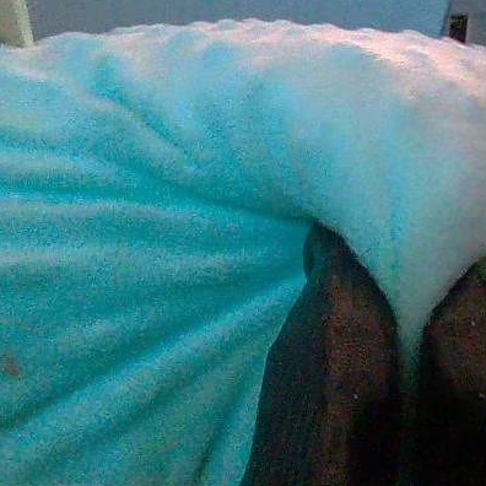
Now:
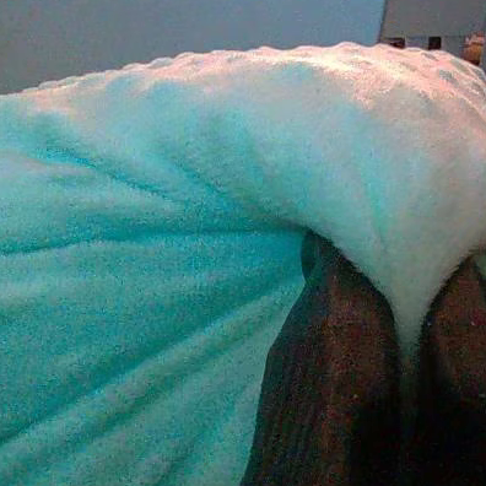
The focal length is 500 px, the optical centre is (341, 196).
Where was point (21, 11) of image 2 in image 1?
out of view
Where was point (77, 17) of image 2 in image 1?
out of view
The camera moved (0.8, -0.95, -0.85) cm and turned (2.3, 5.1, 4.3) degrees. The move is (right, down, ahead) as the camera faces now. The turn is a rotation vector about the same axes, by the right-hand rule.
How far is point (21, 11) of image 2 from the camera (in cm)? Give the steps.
Match in image 1: out of view, so can't triangulate
Estimated depth ≈ 41.4 cm
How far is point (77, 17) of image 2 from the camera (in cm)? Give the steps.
Match in image 1: out of view, so can't triangulate
Estimated depth ≈ 40.9 cm
